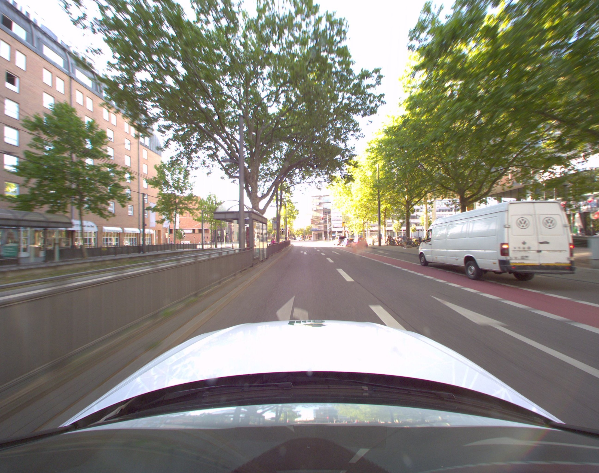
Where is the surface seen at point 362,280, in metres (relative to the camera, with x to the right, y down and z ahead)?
(2.08, 1.58, 7.84)

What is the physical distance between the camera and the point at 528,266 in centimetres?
638

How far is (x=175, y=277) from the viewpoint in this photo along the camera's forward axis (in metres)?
4.32

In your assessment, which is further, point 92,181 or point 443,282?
point 92,181

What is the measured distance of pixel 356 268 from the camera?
36.2 feet

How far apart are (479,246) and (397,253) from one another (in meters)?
14.8

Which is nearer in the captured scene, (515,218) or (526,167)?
(515,218)

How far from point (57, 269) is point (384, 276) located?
1739 centimetres

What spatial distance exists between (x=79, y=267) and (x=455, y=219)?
20.7 metres

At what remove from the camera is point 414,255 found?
1941cm

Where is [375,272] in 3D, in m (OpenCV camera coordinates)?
(3.11, 1.60, 9.67)

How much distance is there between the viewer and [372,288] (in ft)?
21.9

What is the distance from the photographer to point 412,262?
1379cm

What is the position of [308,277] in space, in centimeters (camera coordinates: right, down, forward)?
(17, 160, 854)

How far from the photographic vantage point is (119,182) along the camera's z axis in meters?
18.8

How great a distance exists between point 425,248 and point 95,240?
136 ft

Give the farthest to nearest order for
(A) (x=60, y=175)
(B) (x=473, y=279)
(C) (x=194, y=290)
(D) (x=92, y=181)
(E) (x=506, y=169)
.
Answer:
(E) (x=506, y=169) → (D) (x=92, y=181) → (A) (x=60, y=175) → (B) (x=473, y=279) → (C) (x=194, y=290)

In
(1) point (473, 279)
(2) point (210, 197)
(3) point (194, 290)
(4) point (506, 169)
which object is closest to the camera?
(3) point (194, 290)

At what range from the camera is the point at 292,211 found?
39.0m

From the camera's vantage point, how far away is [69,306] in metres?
2.39

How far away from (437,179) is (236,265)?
68.1 ft

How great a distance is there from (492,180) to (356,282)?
84.2ft
